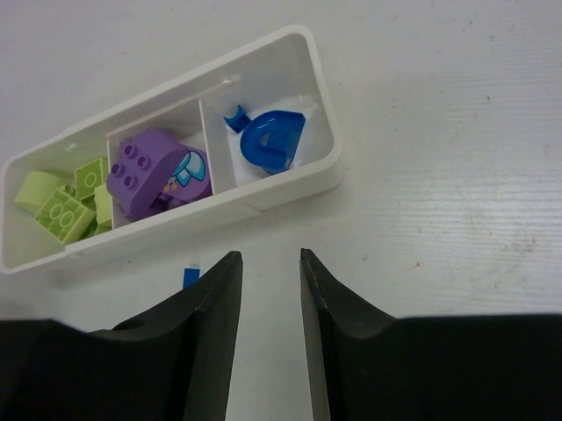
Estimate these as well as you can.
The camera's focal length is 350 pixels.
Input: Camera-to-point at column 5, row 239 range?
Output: approx. 26.8 cm
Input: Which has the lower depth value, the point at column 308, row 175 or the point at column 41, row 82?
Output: the point at column 308, row 175
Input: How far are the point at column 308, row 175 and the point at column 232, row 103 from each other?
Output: approx. 10.8 cm
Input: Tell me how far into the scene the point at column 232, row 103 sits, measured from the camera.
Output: approx. 25.9 cm
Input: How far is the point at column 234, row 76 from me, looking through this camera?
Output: approx. 23.4 cm
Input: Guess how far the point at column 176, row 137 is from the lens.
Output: approx. 28.8 cm
